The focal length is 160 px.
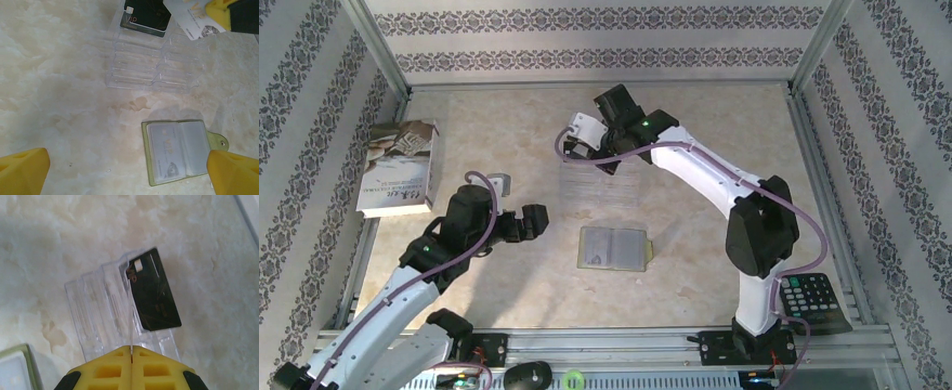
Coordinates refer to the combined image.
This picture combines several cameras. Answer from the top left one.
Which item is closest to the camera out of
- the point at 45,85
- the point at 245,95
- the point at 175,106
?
the point at 45,85

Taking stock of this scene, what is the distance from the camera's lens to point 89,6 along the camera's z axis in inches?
13.06

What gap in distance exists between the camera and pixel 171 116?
32.4 centimetres

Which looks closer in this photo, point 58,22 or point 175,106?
point 58,22

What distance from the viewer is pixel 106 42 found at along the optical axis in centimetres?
31.9

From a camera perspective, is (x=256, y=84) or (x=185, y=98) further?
(x=256, y=84)

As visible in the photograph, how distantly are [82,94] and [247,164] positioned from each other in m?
0.234

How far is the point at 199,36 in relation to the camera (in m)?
0.230

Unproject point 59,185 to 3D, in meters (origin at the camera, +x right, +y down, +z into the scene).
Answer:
(-0.091, 0.115, 0.210)

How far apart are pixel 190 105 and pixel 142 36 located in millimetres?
191

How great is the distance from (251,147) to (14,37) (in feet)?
1.825

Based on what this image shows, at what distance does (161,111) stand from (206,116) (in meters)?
0.127

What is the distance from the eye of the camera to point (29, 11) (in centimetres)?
27.4

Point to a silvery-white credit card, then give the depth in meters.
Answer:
[193, 21], 0.219 meters

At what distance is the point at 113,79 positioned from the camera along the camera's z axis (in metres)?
0.297

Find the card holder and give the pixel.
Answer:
(184, 151)

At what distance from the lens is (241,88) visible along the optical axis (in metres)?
0.464

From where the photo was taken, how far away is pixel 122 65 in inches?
12.44

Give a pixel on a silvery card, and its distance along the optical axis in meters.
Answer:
[164, 152], 0.279 meters

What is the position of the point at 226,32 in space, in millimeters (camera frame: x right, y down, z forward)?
(343, -226, 539)
